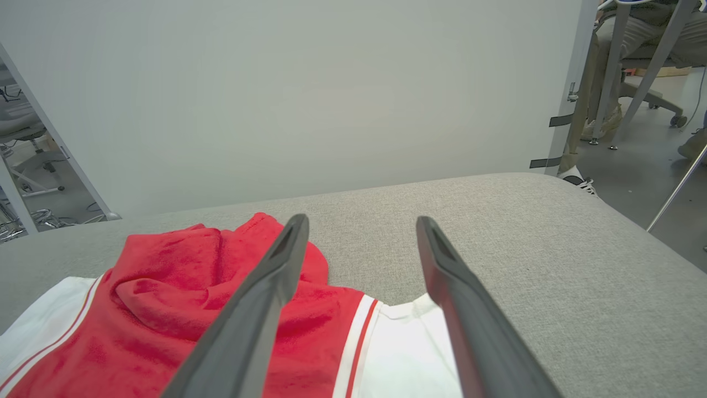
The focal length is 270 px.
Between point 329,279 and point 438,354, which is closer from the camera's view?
point 438,354

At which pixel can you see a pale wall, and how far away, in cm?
[304,83], 53.8 cm

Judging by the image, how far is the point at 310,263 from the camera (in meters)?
0.27

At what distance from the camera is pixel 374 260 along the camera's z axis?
28.4 centimetres

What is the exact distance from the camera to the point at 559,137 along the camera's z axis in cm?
55.9

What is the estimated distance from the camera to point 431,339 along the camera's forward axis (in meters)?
0.20

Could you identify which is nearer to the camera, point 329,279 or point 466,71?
point 329,279

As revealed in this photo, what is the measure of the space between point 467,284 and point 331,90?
1.740 feet

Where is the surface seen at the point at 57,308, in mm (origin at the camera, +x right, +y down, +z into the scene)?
(-323, 121, 278)

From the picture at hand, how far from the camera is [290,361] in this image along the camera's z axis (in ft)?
0.63

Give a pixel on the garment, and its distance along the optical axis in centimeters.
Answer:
(193, 287), 24.5 centimeters

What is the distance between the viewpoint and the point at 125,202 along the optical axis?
0.75 m

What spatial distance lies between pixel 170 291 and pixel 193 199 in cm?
57.0

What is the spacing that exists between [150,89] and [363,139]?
0.47 metres

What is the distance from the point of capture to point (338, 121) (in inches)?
22.60

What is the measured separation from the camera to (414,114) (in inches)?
21.82

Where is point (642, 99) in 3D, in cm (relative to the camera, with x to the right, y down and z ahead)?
(125.8, -42.7, 111.2)

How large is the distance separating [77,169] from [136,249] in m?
0.71

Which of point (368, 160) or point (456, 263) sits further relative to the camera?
point (368, 160)
